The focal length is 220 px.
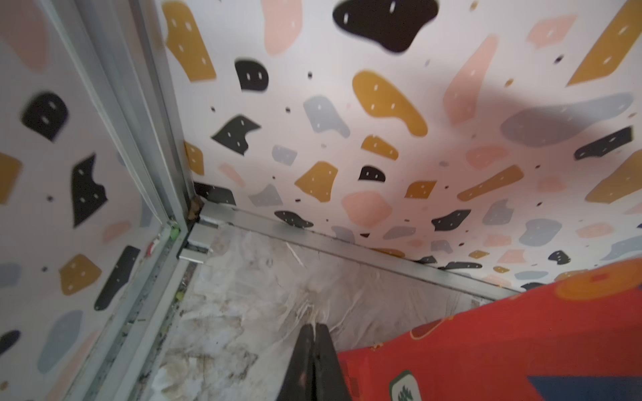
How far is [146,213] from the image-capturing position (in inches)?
8.88

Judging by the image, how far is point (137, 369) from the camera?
7.00 inches

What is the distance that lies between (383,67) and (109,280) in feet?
0.893

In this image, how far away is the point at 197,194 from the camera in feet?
0.855

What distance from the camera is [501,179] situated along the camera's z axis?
0.641ft

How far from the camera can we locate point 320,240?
0.938ft

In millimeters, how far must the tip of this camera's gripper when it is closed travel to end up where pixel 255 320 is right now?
137

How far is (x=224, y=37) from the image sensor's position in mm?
132

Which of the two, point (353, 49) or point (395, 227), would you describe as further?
point (395, 227)

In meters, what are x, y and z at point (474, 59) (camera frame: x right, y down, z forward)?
(0.090, -0.081, 0.128)

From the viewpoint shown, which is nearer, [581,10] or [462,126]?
[581,10]

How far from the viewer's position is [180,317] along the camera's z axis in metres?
0.194

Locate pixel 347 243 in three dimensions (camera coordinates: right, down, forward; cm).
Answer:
(4.1, 4.0, 30.0)

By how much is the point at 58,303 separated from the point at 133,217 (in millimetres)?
77

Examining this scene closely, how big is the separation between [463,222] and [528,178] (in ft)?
0.231

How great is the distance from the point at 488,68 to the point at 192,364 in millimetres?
283

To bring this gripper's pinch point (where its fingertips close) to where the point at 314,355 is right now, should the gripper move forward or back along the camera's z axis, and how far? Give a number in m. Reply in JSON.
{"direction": "back", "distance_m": 0.019}

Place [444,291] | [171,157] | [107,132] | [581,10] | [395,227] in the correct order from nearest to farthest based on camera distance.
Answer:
[581,10]
[107,132]
[171,157]
[395,227]
[444,291]

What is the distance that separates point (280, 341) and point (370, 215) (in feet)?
0.499

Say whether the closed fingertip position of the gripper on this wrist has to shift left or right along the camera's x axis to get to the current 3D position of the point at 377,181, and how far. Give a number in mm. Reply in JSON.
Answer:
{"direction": "right", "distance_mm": 58}

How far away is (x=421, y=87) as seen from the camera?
0.143 meters

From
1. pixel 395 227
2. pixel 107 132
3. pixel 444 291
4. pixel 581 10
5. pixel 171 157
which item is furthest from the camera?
pixel 444 291

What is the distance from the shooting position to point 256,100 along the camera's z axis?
161mm

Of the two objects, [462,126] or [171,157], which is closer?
[462,126]

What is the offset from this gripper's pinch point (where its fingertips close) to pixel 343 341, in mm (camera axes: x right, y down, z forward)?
(28, 72, 133)

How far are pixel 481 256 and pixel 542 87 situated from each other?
0.226 m

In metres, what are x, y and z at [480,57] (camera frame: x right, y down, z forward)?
(0.093, -0.082, 0.127)
